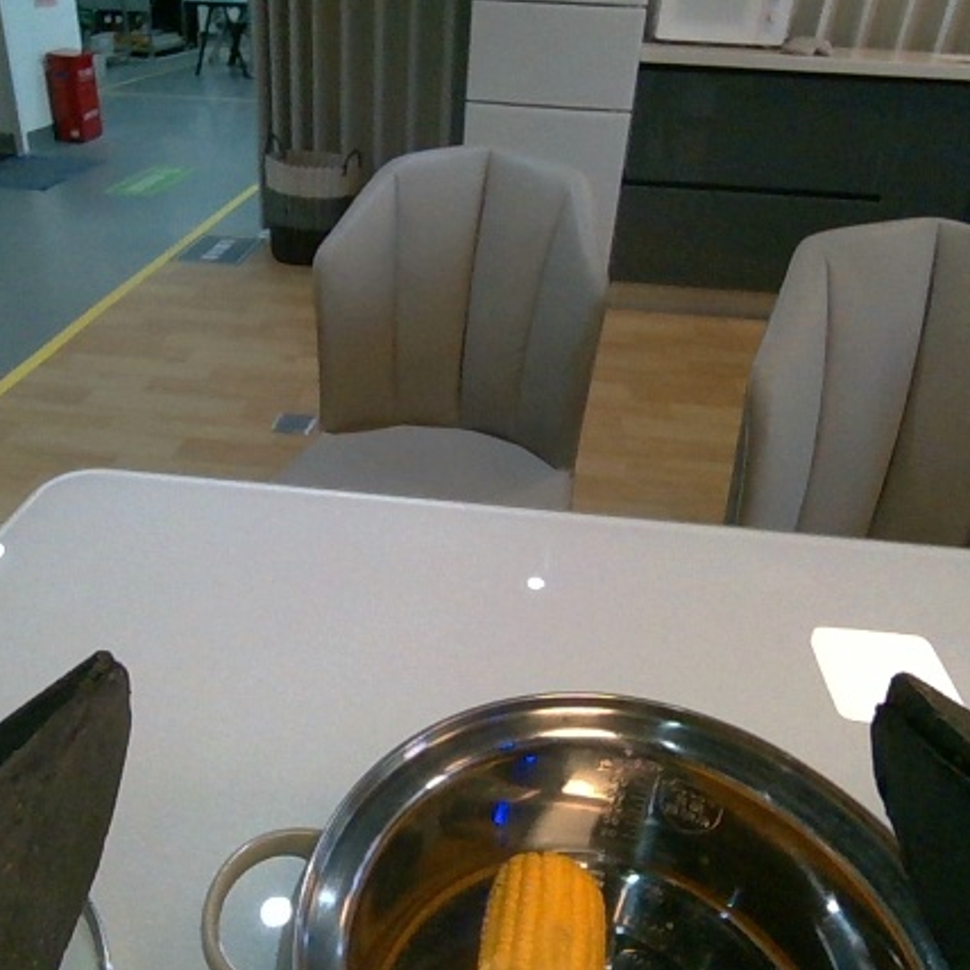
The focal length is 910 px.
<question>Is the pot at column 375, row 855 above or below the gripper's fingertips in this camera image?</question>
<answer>below</answer>
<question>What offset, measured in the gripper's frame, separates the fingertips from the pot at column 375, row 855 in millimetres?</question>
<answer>left by 24 mm, down by 223 mm, forward by 156 mm</answer>
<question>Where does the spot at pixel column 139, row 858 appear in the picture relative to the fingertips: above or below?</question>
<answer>below</answer>
